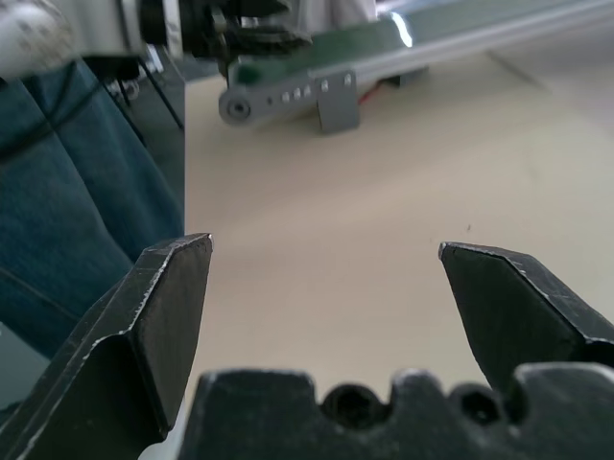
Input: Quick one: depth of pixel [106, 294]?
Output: 65 mm
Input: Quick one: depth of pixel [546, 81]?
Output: 405 mm
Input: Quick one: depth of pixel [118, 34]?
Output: 297 mm
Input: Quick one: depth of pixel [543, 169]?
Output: 319 mm
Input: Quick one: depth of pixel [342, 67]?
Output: 361 mm
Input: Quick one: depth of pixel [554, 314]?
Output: 63 mm
